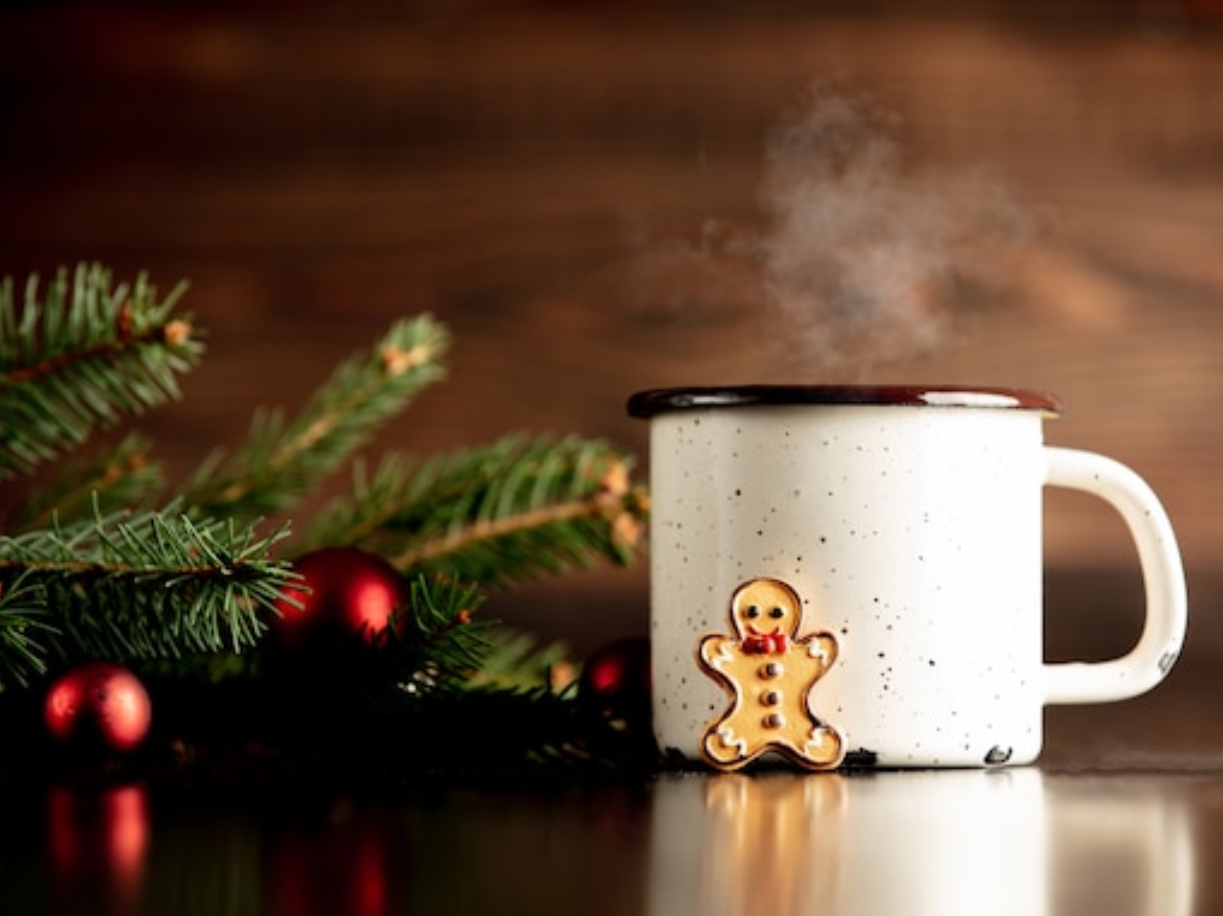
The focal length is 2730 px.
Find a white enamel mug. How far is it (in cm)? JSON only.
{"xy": [873, 573], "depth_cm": 56.8}
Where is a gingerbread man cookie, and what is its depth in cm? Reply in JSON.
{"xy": [770, 681], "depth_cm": 56.7}
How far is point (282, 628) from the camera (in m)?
0.600
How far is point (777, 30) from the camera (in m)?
0.890
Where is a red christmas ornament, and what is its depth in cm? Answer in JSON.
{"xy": [339, 597], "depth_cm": 59.9}
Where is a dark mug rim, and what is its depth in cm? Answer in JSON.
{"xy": [834, 397], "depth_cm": 56.5}
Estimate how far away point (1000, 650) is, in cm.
57.5
